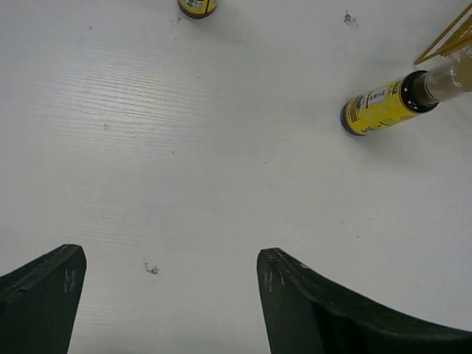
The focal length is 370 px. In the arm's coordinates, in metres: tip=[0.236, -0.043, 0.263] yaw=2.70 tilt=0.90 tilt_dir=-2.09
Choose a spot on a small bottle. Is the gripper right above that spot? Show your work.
Small bottle: pixel (416, 92)
Spot straight below the gripper: (154, 231)
Error right in the image ~ 0.211 m
Error up in the image ~ 0.120 m
Image right, in the arm's axes = (cos(yaw), sin(yaw)) = (cos(2.70), sin(2.70)) = (-0.904, 0.427)
Image up, in the arm's axes = (-sin(yaw), cos(yaw)) = (-0.427, -0.904)
Move = error right * image right + error up * image up = 0.211 * (-0.904, 0.427) + 0.120 * (-0.427, -0.904) = (-0.242, -0.018) m
New position = tip + move = (0.236, -0.043) + (-0.242, -0.018) = (-0.006, -0.061) m
Distance to move = sqrt((-0.242)**2 + (-0.018)**2) = 0.243 m
Lined up (within 0.02 m)? 0.243 >= 0.02, so no
